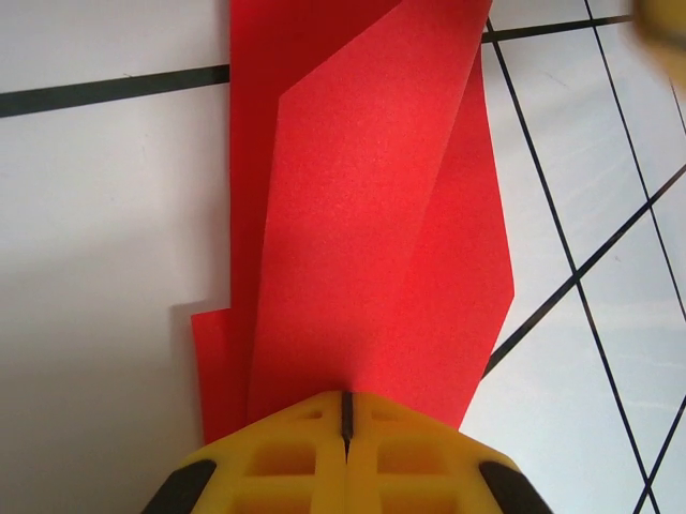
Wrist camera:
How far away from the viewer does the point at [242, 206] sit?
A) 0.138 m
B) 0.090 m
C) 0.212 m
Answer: B
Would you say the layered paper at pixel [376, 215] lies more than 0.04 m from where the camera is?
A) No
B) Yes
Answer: B
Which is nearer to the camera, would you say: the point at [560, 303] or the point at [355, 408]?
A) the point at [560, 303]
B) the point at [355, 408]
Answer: B
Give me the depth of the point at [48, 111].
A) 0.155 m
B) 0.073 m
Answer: B
